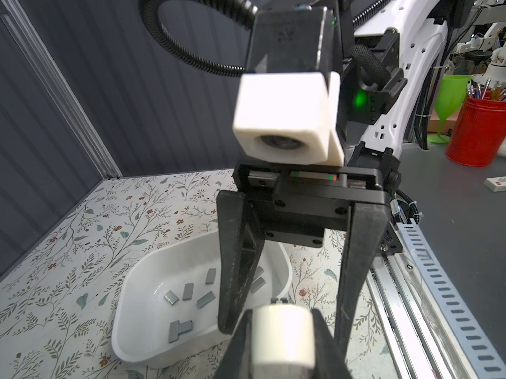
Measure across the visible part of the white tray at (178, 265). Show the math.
True size ≈ 16.3 cm
Edge pixels: (160, 249), (173, 363)
Size in the image = √((173 - 160)² + (363 - 249)²) = 115 px
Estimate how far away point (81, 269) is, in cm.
44.5
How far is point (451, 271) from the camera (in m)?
0.371
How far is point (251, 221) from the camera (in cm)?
15.8
